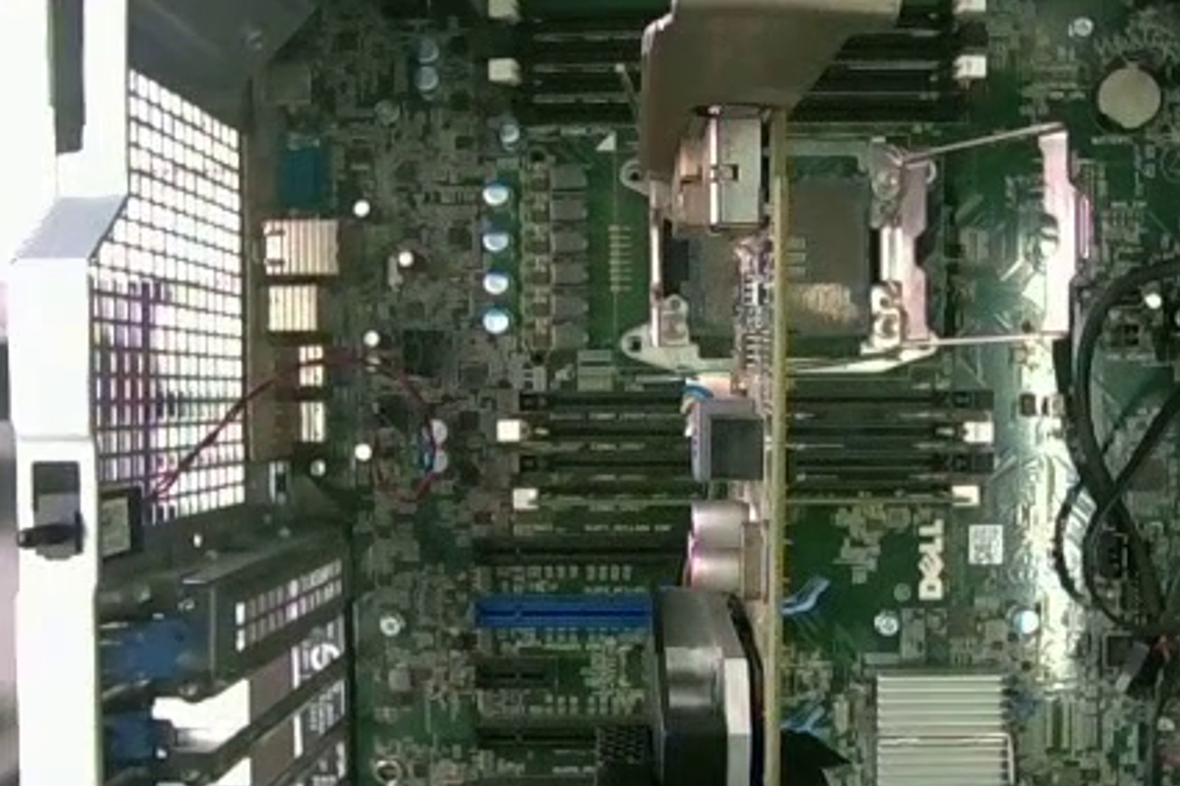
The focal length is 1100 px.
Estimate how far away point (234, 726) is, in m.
0.274
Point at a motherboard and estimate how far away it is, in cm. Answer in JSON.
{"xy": [512, 351], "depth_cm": 36.2}
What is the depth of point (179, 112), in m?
0.283
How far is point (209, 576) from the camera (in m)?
0.264
